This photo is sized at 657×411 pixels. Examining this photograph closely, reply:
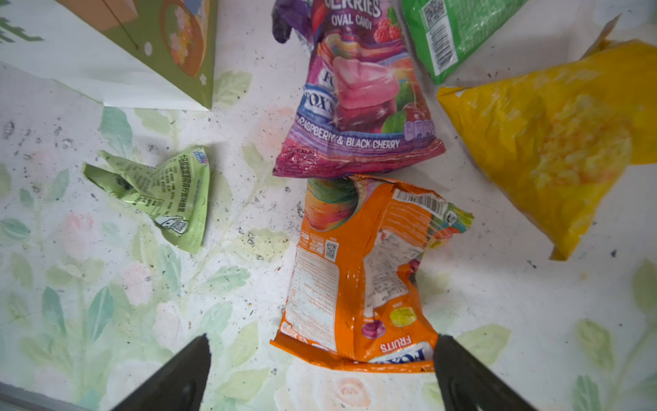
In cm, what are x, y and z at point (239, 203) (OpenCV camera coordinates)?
(-7.6, -1.2, 21.0)

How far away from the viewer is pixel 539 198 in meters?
0.128

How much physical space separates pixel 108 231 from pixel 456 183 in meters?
0.325

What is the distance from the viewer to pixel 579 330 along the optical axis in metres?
0.181

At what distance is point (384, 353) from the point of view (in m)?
0.150

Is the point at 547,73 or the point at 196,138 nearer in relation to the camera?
the point at 547,73

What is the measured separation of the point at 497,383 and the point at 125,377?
1.004 feet

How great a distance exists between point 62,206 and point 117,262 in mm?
79

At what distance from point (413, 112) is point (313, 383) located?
22.2 centimetres

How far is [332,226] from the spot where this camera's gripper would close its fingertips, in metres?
0.079

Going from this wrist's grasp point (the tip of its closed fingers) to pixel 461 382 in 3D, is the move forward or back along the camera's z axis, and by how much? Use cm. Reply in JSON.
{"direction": "back", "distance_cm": 2.1}

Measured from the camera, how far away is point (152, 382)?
0.069m

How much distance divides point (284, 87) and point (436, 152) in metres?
0.140

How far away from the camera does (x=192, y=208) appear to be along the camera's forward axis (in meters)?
0.203

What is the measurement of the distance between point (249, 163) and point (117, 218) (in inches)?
5.57

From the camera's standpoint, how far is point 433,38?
0.176 m

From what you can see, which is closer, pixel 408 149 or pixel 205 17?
pixel 408 149

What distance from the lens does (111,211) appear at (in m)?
0.224

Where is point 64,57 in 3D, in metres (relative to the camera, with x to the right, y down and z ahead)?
(-0.163, -0.096, 0.146)

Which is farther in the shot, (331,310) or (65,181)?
(65,181)

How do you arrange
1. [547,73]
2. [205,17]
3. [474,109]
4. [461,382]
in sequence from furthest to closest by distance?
1. [205,17]
2. [474,109]
3. [547,73]
4. [461,382]

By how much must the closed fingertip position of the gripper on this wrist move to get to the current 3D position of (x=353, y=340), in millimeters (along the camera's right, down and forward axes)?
(22, 24, 55)

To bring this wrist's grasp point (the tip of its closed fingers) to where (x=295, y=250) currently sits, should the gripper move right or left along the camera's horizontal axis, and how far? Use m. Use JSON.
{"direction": "left", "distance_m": 0.022}

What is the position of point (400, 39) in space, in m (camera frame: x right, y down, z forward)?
(0.054, -0.115, 0.158)

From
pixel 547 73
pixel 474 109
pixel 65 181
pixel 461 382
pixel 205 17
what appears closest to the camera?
pixel 461 382

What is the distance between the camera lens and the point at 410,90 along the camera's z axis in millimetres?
157

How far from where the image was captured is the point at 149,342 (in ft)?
0.723
